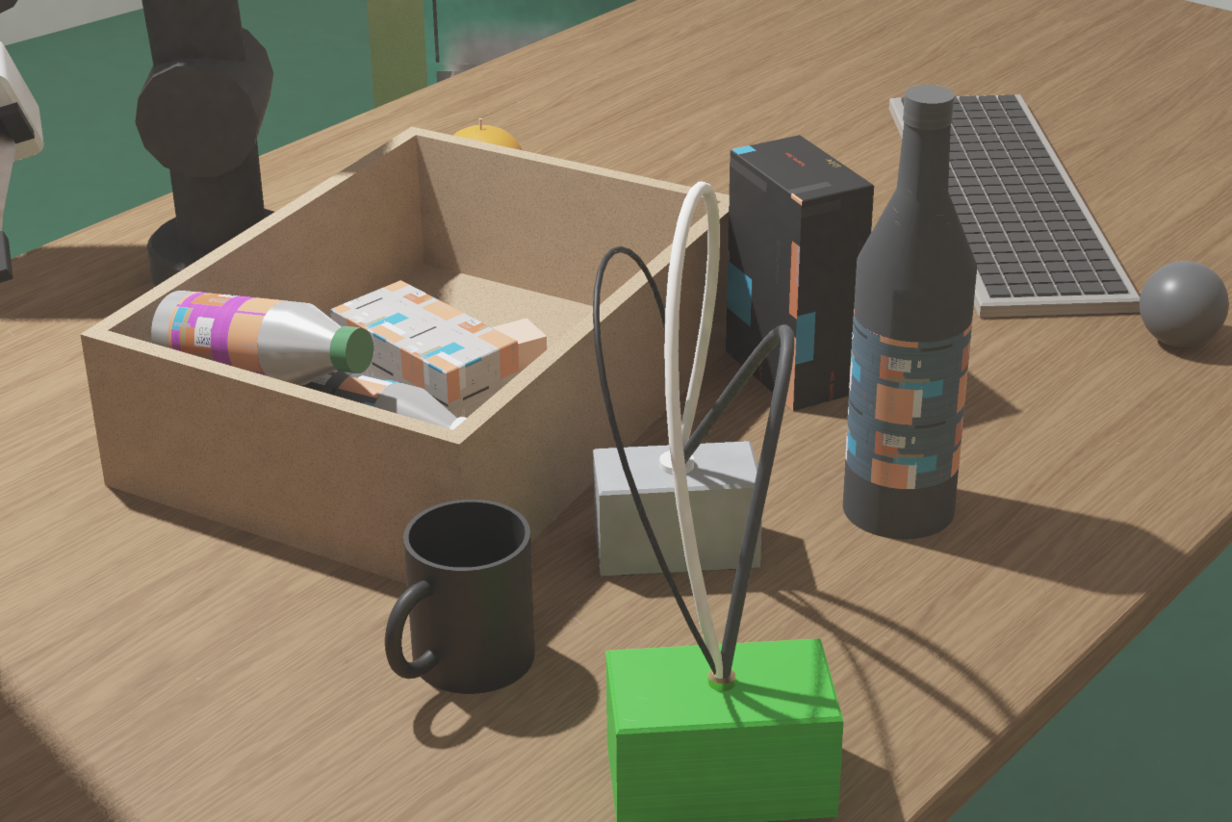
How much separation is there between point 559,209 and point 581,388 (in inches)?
11.14

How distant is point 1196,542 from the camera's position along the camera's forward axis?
1350mm

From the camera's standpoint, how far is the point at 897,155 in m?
1.900

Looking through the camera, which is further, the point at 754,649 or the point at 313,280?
the point at 313,280

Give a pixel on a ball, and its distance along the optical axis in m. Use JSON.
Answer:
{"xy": [1184, 304], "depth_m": 1.537}

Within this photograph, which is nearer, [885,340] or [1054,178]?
[885,340]

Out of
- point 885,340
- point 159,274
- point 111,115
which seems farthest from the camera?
point 111,115

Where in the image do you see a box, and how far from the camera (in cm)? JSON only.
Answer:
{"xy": [795, 262], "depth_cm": 144.2}

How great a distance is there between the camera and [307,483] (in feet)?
4.329

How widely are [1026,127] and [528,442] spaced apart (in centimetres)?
79.3

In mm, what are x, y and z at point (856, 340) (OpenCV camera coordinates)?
(155, -46, 1312)

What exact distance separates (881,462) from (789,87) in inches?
31.61

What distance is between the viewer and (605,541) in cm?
130.6

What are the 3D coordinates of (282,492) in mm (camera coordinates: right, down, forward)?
(-219, 53, 1335)

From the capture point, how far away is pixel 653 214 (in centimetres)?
156.9

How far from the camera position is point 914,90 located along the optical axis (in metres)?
1.239

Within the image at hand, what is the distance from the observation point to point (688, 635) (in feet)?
4.158

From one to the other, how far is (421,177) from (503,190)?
0.080 m

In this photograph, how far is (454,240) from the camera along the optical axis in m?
1.679
